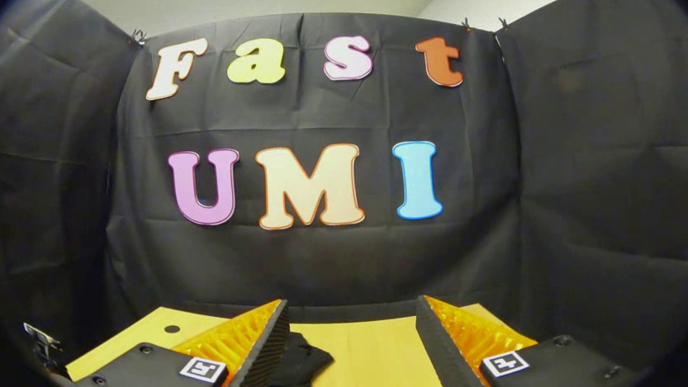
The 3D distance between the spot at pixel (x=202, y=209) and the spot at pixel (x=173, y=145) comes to 0.295 m.
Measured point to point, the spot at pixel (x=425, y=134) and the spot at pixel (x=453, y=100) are 0.217 m apart.
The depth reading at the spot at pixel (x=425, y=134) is 0.938 m.
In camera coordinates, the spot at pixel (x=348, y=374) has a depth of 0.471 m.
